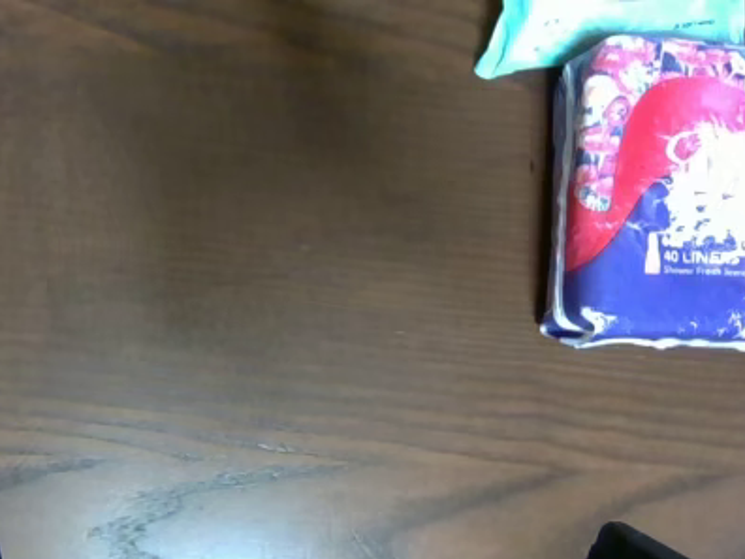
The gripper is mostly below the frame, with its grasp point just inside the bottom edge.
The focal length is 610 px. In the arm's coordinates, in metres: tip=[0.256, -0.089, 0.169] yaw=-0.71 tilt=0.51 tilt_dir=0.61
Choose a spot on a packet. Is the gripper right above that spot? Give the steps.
Packet: at (715, 234)
Spot straight below the gripper: (233, 429)
Offset right in the image ≈ 0.184 m
Offset up in the image ≈ 0.083 m
Image right, in the arm's axes = (cos(yaw), sin(yaw)) = (cos(-0.71), sin(-0.71)) = (0.758, -0.652)
Image up, in the arm's axes = (-sin(yaw), cos(yaw)) = (0.652, 0.758)
Move = offset right × image right + offset up × image up = 0.184 × (0.758, -0.652) + 0.083 × (0.652, 0.758) = (0.194, -0.057) m
Goal = tip + move = (0.256, -0.089) + (0.194, -0.057) = (0.450, -0.146) m
Length of the move = √(0.194² + (-0.057)²) = 0.202 m
Lined up (within 0.02 m)? 0.202 ≥ 0.02, so no
